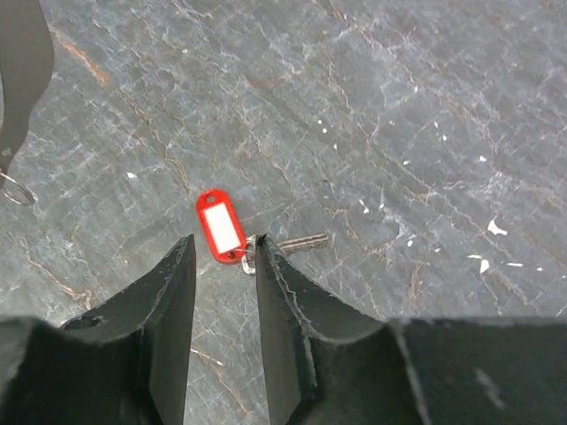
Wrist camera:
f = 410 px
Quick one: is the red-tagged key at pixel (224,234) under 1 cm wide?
no

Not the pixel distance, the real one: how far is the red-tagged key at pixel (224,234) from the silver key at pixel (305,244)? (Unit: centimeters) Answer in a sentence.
Measured in 3D, the distance from the red-tagged key at pixel (224,234) to the silver key at pixel (305,244) is 4.9 cm.

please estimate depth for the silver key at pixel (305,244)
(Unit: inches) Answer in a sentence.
The silver key at pixel (305,244) lies at roughly 9.6 in from the camera.

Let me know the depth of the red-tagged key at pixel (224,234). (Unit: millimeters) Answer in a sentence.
From the viewpoint of this photo, the red-tagged key at pixel (224,234) is 243 mm away.

